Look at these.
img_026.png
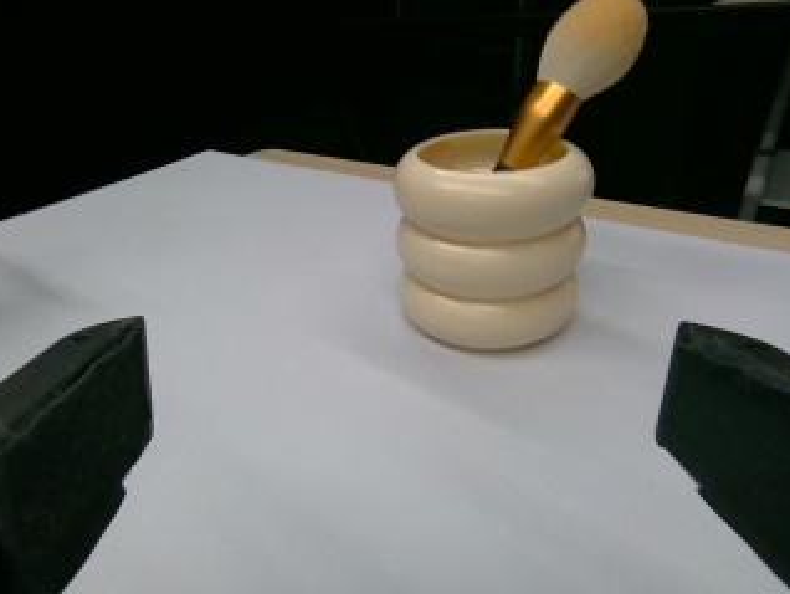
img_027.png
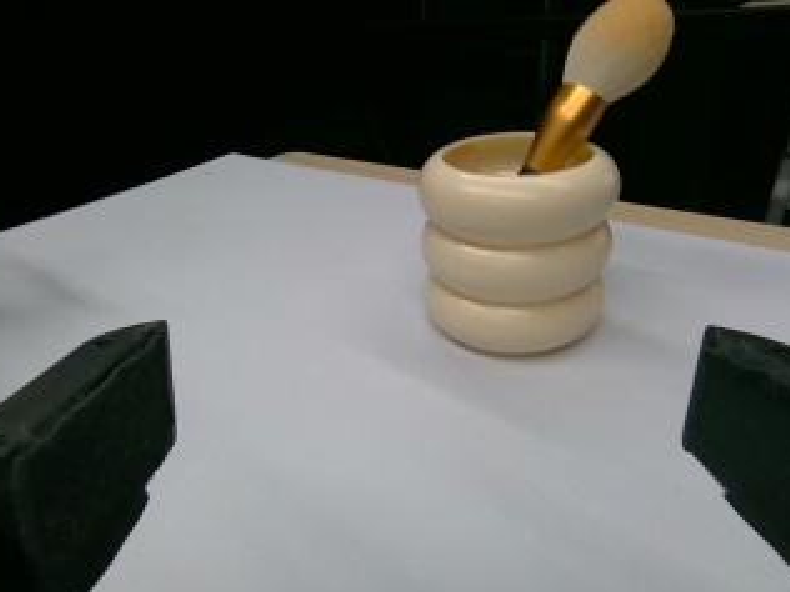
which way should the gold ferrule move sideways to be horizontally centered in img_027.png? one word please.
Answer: Left
